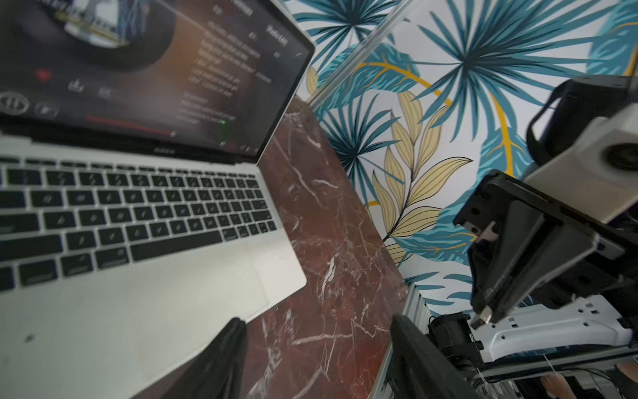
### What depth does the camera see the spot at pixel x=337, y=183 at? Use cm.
Approx. 68.3 centimetres

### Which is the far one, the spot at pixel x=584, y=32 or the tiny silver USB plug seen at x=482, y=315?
The spot at pixel x=584, y=32

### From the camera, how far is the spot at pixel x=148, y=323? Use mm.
Approx. 191 millimetres

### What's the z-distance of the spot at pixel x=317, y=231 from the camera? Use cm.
Approx. 47.1 centimetres

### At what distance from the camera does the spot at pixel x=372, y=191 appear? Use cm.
Approx. 81.8 centimetres

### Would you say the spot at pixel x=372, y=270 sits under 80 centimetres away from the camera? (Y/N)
Y

